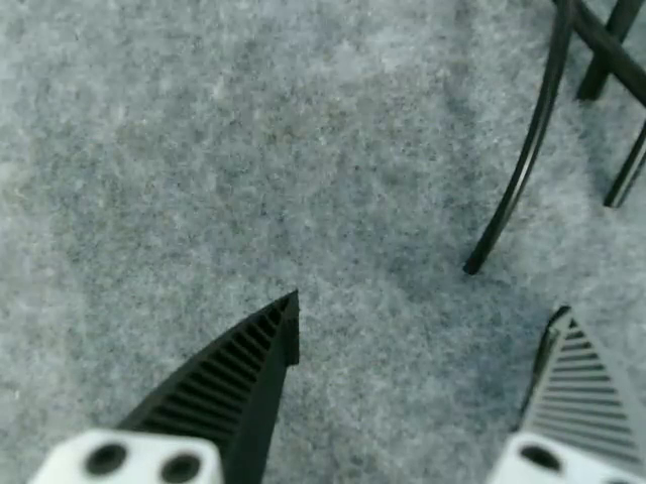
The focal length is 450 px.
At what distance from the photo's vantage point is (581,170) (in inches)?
4.65

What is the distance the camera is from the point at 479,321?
0.122 metres

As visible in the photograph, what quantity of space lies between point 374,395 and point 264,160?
0.074 metres

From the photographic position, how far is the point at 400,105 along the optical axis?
127 mm

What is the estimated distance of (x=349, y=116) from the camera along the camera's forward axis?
129 millimetres

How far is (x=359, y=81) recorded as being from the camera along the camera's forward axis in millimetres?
128

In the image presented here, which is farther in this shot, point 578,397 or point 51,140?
point 51,140

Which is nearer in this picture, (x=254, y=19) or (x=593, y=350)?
(x=593, y=350)

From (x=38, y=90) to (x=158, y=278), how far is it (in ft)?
0.239

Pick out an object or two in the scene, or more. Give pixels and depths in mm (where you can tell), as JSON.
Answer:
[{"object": "black cord", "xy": [527, 170]}, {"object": "grey tabletop", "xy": [201, 150], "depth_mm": 137}]

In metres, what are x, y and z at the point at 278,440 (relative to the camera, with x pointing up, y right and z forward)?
(-0.057, -0.013, 0.131)

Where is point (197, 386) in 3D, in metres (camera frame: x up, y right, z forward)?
(-0.028, -0.024, 0.088)

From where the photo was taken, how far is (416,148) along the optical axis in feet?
0.413

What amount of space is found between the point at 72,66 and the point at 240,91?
57 mm

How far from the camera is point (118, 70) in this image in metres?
0.141

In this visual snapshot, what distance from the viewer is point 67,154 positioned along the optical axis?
14.4 centimetres

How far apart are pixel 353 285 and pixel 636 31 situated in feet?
0.323

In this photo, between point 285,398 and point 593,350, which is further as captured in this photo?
point 285,398
